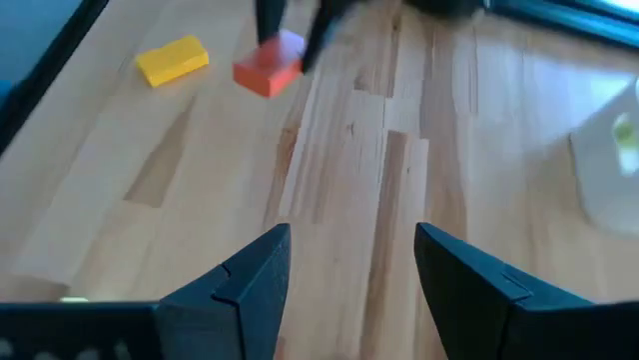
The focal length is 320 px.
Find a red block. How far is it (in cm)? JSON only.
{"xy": [270, 69], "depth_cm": 21.7}
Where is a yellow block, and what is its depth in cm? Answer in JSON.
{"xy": [165, 63], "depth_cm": 30.5}
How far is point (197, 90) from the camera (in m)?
0.32
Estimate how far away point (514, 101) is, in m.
0.38
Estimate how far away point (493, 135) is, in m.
0.36
